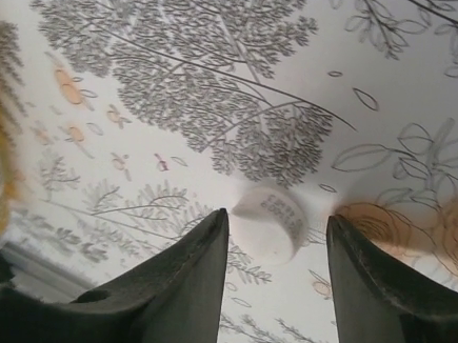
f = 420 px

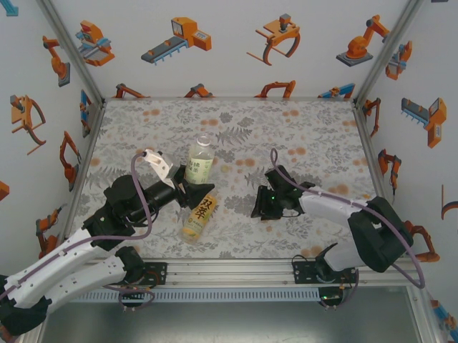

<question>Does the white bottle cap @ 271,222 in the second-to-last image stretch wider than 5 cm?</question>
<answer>no</answer>
